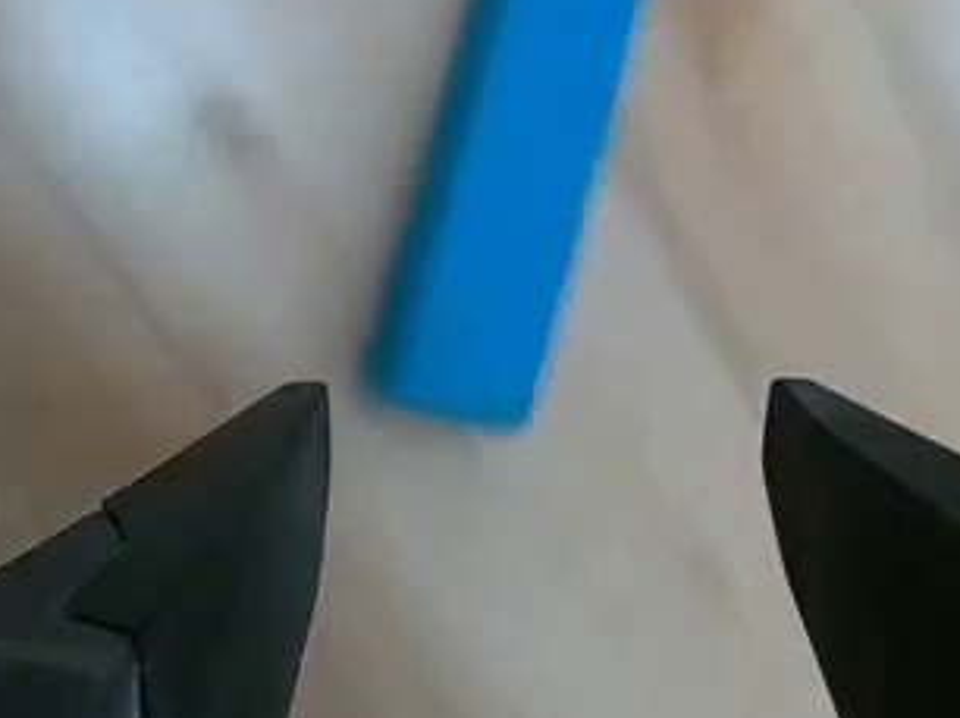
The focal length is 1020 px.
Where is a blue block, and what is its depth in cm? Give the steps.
Position in the image: (534, 86)
Edge pixels: (432, 155), (585, 200)
Size in the image = √((585 - 432)² + (200 - 155)²) = 159 px
Physical size ≈ 2.7 cm
Distance = focal length · physical size / size in the image = 1020 · 2.7 / 159 = 17.3 cm
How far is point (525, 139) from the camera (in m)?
0.16
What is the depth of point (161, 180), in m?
0.15
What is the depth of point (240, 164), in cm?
15.3
